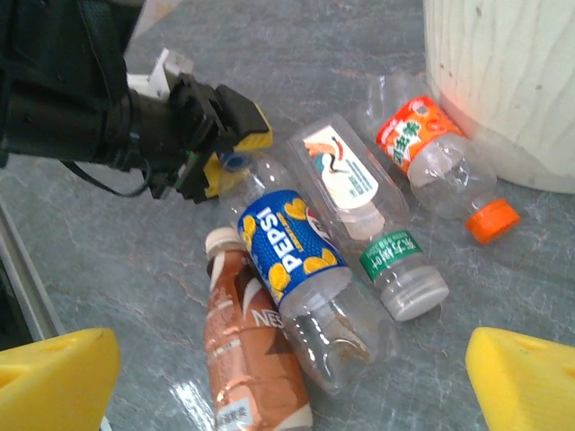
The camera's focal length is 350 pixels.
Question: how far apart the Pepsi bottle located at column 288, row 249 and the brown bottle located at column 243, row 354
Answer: 7.2 centimeters

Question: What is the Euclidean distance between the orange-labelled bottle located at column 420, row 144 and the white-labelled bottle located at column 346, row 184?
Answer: 6.0 centimeters

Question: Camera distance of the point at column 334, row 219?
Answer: 24.7 centimeters

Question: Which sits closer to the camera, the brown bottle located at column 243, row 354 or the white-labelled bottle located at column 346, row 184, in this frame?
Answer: the brown bottle

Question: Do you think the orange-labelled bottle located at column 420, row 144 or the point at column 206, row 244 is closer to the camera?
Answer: the orange-labelled bottle located at column 420, row 144

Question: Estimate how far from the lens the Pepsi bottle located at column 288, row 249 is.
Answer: 23.8 centimeters

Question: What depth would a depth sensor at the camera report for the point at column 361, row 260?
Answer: 24.0 centimeters

